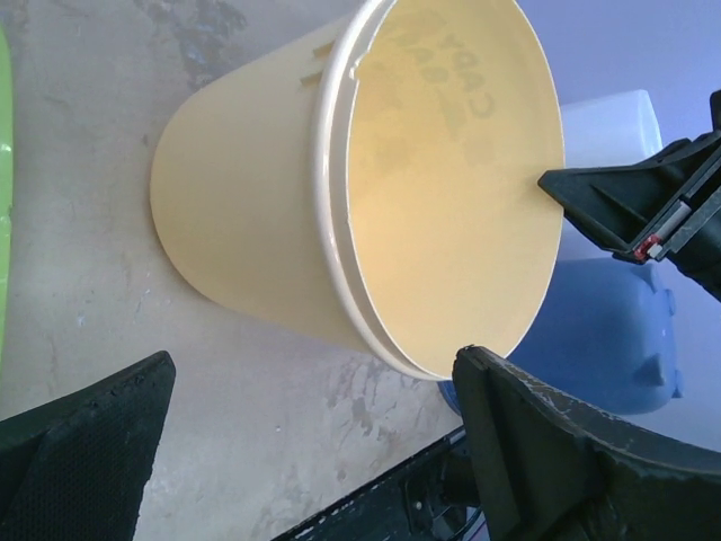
Need depth of the point at [314, 79] from the camera.
a. 6.3 inches b. 9.1 inches c. 19.1 inches d. 13.2 inches
=> b. 9.1 inches
What's the 3D distance the point at [231, 180] to the point at [284, 360]?
a. 6.3 inches b. 15.6 inches c. 4.0 inches d. 9.9 inches
=> d. 9.9 inches
How far would I have to move to get from the point at [314, 79] to the point at [532, 166] in a straight line?
a. 4.2 inches b. 16.2 inches c. 8.3 inches
=> c. 8.3 inches
The point at [284, 360] and the point at [418, 125]: which one is nearer to the camera?
a. the point at [284, 360] b. the point at [418, 125]
=> b. the point at [418, 125]
How far apart are the point at [418, 125] and the point at [24, 123] in real space, point to point?
a. 11.5 inches b. 5.4 inches c. 2.5 inches
=> a. 11.5 inches
distance from camera to the point at [532, 166]?
a. 7.8 inches b. 2.2 inches c. 4.2 inches d. 14.7 inches
=> d. 14.7 inches
Ranking the point at [231, 180] and the point at [42, 246] by distance from the camera, which comes out farther?
a. the point at [231, 180] b. the point at [42, 246]
=> b. the point at [42, 246]
